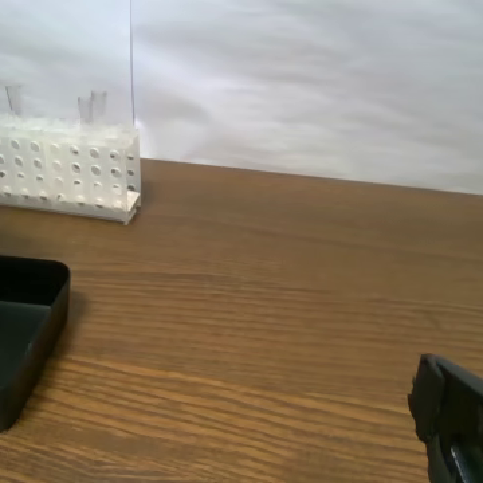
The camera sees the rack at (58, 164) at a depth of 47.2 cm.
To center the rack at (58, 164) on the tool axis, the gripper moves 15.9 cm to the left and 7.3 cm down.
